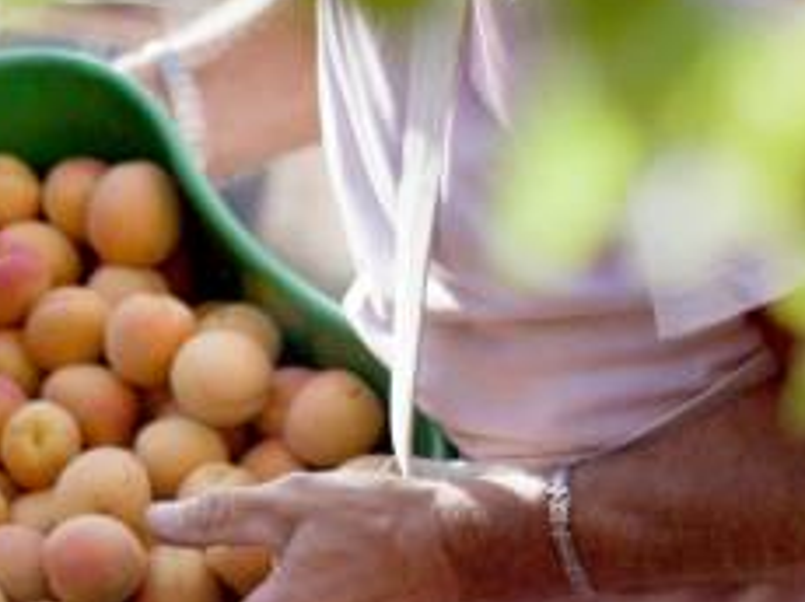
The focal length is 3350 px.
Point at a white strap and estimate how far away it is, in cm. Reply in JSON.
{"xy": [421, 194], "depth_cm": 151.0}
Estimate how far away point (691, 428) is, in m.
1.477
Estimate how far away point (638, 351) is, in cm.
148.9
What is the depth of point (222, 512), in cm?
149.2
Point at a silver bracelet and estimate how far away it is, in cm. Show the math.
Position in the image: (565, 533)
Edge pixels: (554, 470), (579, 596)
Size in the image = √((579 - 554)² + (596 - 470)²) = 128 px
Real size ≈ 5.7 cm
Distance from the camera = focal length × real size / size in the image = 3350 × 5.7 / 128 = 149.2 cm
